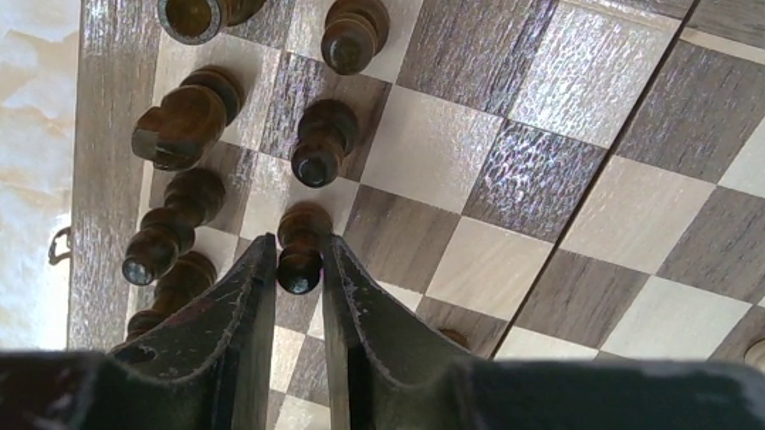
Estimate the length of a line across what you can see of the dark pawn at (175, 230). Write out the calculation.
Physical size ≈ 1.4 cm
Edges: (151, 211), (192, 243)
Size in pixels = √((192 - 151)² + (243 - 211)²) = 52 px
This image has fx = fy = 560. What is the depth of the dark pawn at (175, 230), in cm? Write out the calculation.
Distance from the camera = focal length × physical size / size in pixels = 560 × 1.4 / 52 = 15.1 cm
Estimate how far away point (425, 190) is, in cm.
15.5
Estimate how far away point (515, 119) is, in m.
0.14
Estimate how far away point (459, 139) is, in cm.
14.7
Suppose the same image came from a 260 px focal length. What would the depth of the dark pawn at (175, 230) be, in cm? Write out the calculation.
Distance from the camera = focal length × physical size / size in pixels = 260 × 1.4 / 52 = 7.0 cm
